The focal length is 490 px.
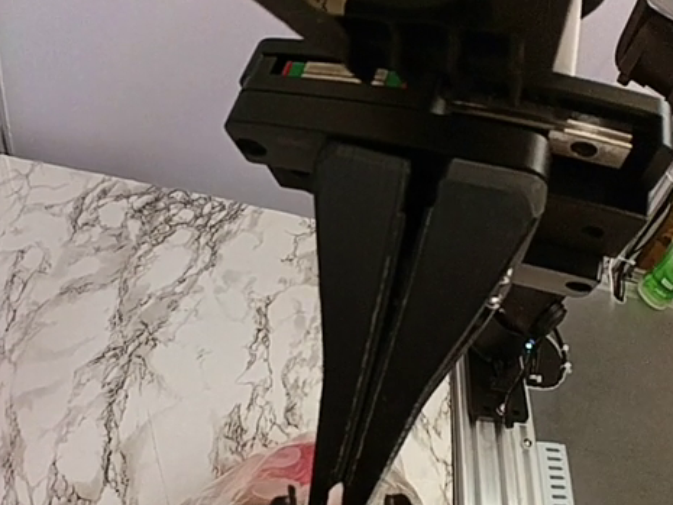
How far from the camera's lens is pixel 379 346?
0.091 metres

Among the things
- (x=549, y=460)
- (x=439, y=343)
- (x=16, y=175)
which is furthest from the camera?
(x=16, y=175)

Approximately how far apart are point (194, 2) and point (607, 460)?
720mm

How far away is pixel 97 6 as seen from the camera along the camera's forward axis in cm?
52.6

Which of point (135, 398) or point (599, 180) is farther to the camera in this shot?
point (135, 398)

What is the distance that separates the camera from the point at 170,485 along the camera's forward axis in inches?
14.45

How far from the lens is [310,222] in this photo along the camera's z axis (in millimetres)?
659

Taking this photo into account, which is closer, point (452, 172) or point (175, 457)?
point (452, 172)

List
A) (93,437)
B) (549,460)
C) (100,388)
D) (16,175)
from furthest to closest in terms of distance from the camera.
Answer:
(16,175) → (549,460) → (100,388) → (93,437)

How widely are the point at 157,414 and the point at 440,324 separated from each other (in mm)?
399

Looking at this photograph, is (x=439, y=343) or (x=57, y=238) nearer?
(x=439, y=343)

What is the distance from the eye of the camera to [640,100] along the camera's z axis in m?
0.084

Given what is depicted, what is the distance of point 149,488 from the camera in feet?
1.183

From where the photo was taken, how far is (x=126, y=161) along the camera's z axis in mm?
678

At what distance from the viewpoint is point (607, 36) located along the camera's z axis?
50.4 cm

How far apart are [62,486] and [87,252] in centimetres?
28.8

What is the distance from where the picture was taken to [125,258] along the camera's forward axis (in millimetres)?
543

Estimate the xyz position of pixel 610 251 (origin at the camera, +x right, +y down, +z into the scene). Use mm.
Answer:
(72, -1, 114)

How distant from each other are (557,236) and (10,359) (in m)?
0.496

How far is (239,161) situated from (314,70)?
22.99 inches

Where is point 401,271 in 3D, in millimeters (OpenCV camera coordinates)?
(13, 4, 94)

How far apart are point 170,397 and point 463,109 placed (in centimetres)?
41.6

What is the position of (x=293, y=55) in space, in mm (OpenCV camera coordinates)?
(-10, -46, 107)
